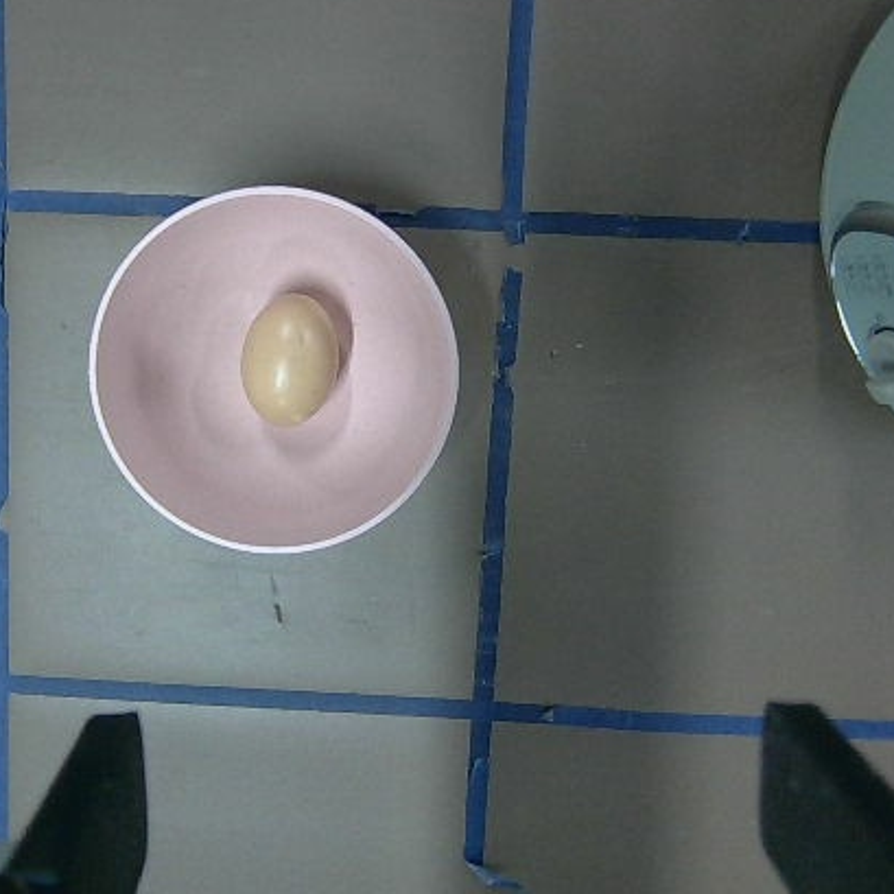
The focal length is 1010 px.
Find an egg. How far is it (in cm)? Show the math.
Pixel: (289, 359)
Endpoints: (290, 293), (290, 425)
Apparent span = 425 - 293 = 132 px
Actual span ≈ 5.8 cm
Distance = focal length × actual span / apparent span = 1010 × 5.8 / 132 = 44.4 cm
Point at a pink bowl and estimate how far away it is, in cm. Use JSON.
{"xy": [237, 479], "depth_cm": 45.6}
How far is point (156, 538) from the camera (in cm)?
48.9
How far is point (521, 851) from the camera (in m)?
0.51
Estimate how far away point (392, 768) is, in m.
0.50
